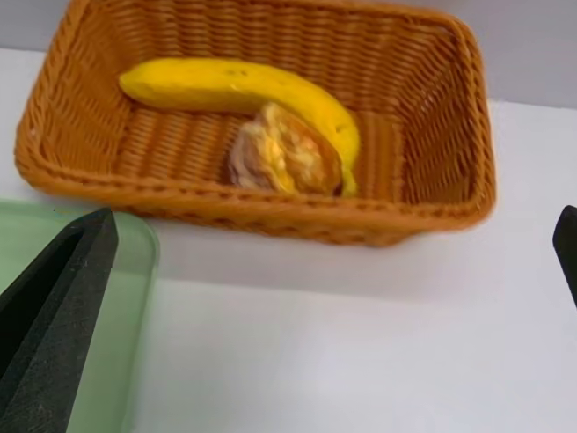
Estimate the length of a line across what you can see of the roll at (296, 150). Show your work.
Physical size: about 6.8 cm
Edges: (234, 141), (335, 157)
Size in pixels = sqrt((335 - 234)^2 + (157 - 141)^2) = 102 px
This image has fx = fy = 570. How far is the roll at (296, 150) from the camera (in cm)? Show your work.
Depth = focal length * physical size / size in pixels = 570 * 6.8 / 102 = 38.0 cm
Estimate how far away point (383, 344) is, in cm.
39.2
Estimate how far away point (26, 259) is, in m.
0.400
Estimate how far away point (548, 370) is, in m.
0.391
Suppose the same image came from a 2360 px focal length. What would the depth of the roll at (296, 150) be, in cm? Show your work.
Depth = focal length * physical size / size in pixels = 2360 * 6.8 / 102 = 157.3 cm
